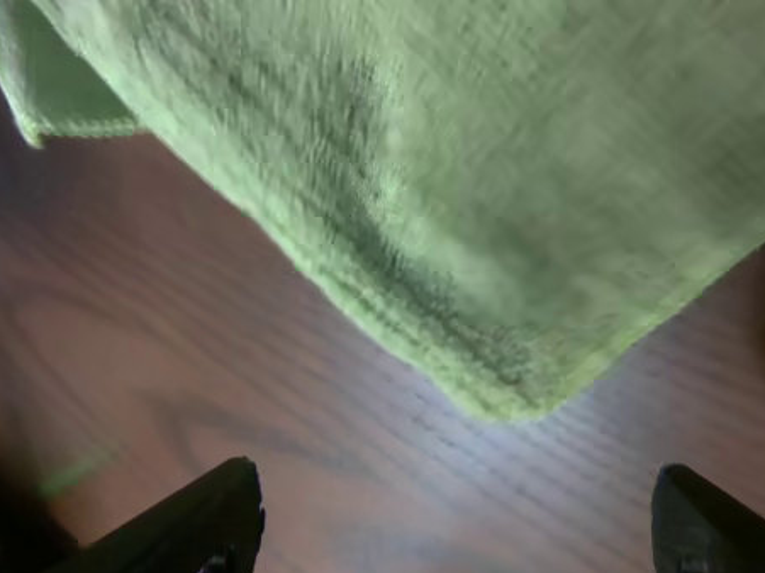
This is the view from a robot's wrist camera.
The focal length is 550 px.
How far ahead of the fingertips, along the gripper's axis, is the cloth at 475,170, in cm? 4.2 cm
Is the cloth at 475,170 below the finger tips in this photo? no
